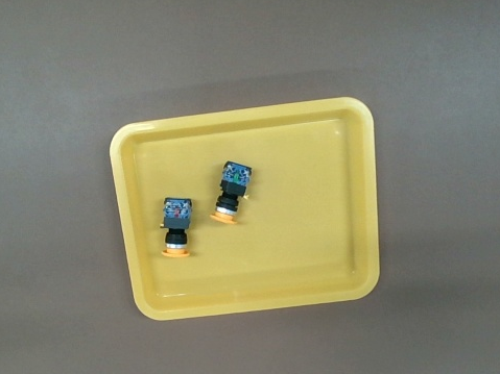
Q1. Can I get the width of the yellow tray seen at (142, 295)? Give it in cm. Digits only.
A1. 33.7

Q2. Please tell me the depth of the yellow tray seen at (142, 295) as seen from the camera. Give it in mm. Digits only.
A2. 548

